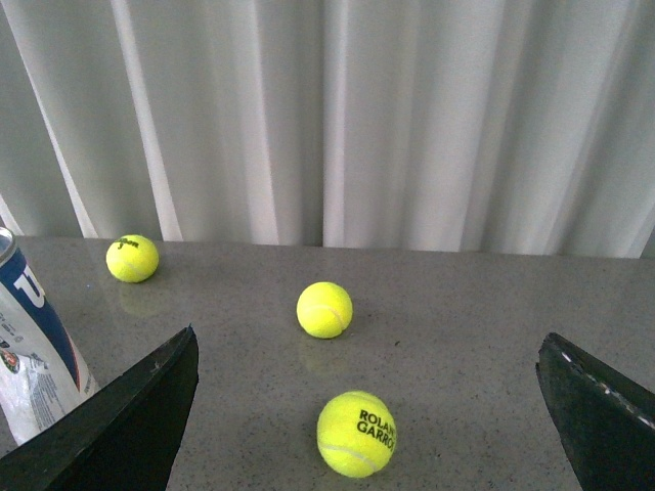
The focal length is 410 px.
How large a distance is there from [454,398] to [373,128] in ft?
1.247

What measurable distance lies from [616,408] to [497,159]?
2.016 feet

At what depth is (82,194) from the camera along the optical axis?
0.663 metres

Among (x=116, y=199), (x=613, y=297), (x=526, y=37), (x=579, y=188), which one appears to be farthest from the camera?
(x=116, y=199)

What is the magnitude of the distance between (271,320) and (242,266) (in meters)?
0.147

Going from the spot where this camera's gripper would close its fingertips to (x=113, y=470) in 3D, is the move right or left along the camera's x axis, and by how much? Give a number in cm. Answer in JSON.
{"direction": "left", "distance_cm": 4.5}

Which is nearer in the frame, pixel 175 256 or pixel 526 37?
pixel 526 37

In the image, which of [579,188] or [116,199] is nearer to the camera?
[579,188]

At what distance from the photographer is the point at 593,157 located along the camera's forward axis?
2.020ft

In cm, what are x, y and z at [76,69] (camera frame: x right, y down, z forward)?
(-35.9, -25.9, 57.5)

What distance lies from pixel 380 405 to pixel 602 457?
28.8 cm

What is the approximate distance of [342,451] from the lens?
32.5 centimetres

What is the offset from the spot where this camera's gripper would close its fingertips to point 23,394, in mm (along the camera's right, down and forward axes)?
(-226, 81, 189)

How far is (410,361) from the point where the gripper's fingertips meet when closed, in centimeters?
39.6

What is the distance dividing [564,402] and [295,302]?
1.598 ft

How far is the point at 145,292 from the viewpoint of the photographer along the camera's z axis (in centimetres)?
58.2

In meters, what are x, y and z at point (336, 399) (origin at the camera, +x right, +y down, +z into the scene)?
(0.007, 0.132, 0.359)

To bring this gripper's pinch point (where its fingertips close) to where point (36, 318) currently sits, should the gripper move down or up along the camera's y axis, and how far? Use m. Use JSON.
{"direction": "down", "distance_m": 0.022}

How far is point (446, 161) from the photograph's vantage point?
615 millimetres

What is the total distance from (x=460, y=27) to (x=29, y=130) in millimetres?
660

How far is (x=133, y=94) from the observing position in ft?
1.861

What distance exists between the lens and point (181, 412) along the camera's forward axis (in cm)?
9.1

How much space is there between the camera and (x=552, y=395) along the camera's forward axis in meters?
0.093

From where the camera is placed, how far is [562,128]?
57.9 centimetres

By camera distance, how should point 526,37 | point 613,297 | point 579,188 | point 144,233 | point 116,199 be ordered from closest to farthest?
point 526,37 → point 613,297 → point 579,188 → point 116,199 → point 144,233

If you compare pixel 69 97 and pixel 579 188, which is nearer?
pixel 69 97

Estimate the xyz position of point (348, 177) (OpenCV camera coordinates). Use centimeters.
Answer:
(3.1, -11.1, 62.5)
